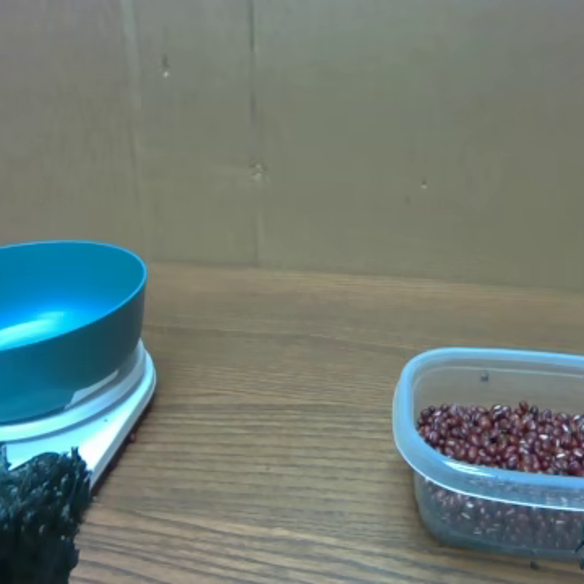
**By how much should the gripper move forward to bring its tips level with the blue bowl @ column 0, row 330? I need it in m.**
0.278

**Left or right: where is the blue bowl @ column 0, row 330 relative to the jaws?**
left

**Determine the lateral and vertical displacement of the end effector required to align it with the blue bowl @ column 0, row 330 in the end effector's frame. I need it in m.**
left by 0.265, then down by 0.124

